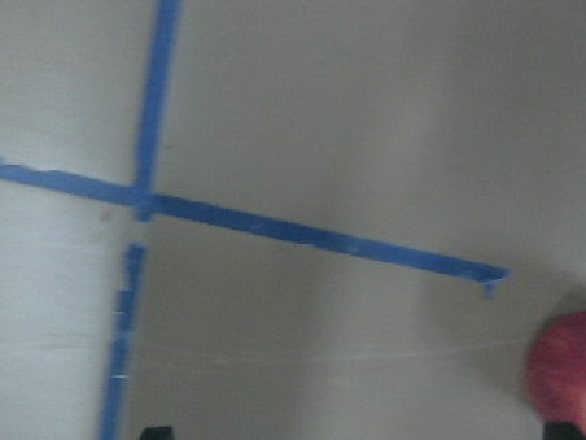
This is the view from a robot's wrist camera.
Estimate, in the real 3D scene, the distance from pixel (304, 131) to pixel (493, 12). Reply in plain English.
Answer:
Roughly 105 mm in a straight line.
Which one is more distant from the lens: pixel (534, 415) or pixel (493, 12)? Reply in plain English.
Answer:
Pixel (534, 415) is the farther one.
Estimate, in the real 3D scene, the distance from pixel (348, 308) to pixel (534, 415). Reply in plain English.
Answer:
The distance is about 124 mm.
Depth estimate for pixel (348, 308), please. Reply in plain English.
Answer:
Pixel (348, 308) sits about 304 mm away.
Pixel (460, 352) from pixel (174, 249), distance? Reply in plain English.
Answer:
Just about 157 mm.
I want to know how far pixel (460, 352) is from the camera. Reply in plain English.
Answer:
That's 314 mm.
